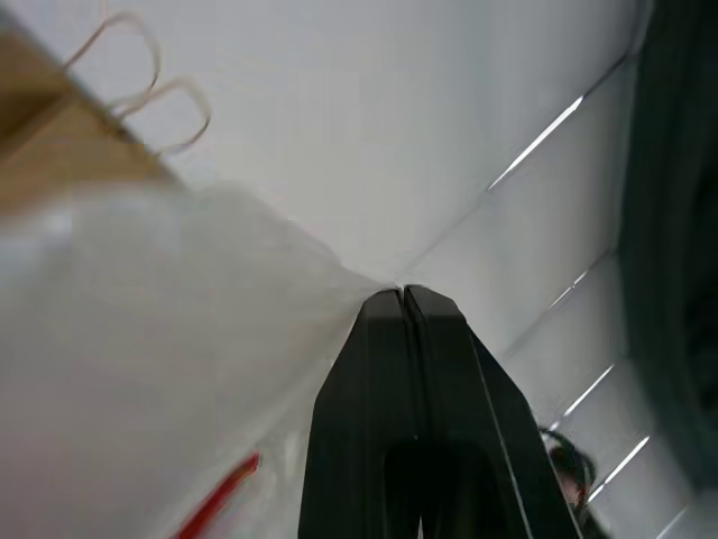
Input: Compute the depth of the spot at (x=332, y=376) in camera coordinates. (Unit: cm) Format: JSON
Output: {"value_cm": 6.4}
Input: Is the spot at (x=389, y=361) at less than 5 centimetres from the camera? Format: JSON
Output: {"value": false}
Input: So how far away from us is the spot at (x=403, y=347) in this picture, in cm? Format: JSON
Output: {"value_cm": 6.7}
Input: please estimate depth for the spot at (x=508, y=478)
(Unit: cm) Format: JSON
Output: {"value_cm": 5.2}
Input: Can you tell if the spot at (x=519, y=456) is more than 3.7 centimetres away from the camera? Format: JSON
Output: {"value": true}
